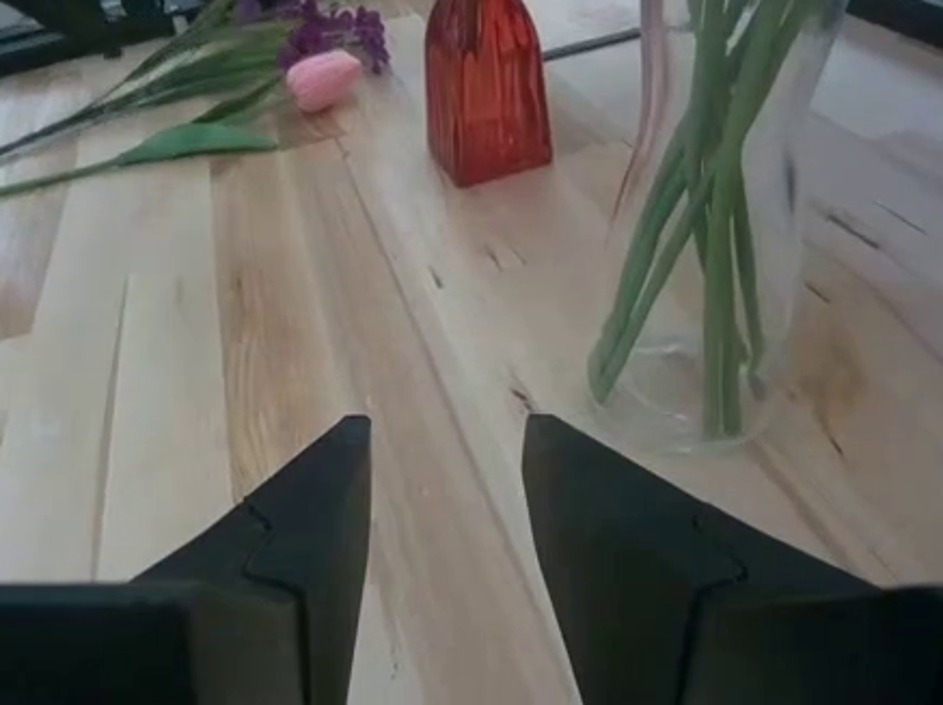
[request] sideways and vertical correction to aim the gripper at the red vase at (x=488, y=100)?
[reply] Right by 4.0 cm, up by 3.7 cm
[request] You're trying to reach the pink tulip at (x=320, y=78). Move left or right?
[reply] Left
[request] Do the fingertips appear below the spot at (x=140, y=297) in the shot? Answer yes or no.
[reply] Yes
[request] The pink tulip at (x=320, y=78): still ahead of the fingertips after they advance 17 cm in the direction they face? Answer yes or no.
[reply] Yes
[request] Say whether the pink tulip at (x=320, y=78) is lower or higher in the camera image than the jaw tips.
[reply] Higher
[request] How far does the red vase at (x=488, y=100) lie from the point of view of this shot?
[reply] ~32.9 cm
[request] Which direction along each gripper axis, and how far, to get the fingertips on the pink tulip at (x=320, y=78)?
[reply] Left by 4.9 cm, up by 4.3 cm, forward by 36.4 cm
